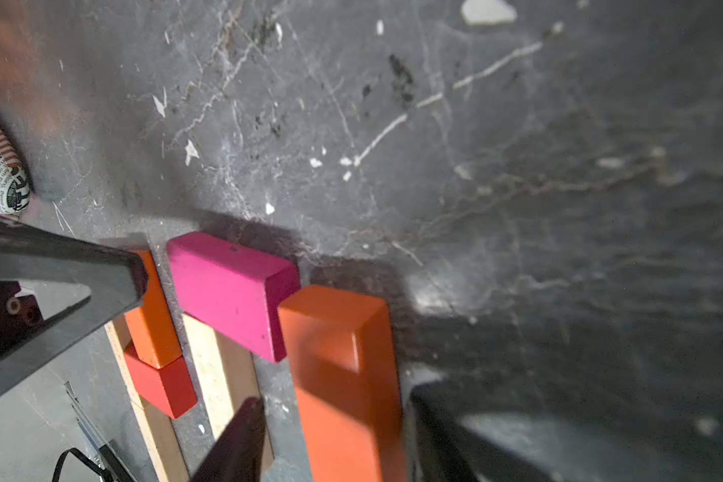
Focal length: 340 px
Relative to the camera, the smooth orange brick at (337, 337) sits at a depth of 3 inches.
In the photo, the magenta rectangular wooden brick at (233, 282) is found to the left of the gripper.
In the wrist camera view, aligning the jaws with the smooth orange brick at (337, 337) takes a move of 0 inches to the left and 1 inch up.
